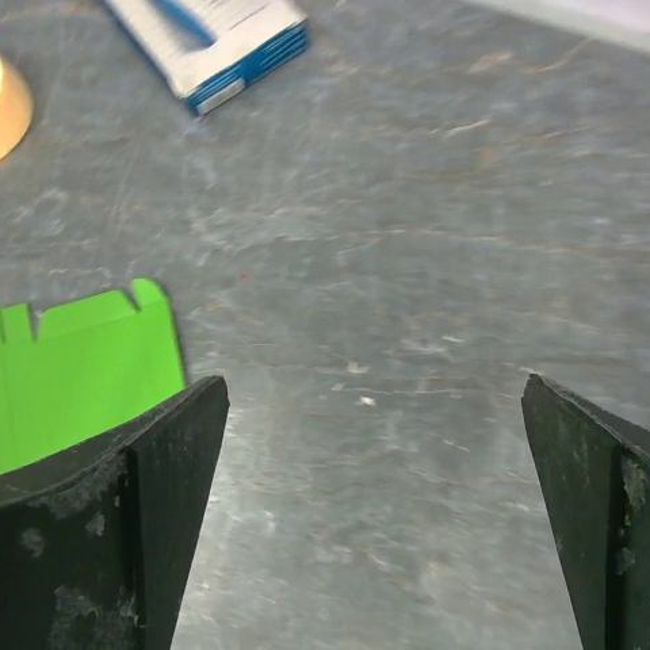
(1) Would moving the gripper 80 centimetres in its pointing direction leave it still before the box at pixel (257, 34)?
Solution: No
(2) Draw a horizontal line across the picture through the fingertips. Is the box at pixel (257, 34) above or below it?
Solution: Above
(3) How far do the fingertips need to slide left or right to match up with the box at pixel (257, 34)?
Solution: Left: 9 centimetres
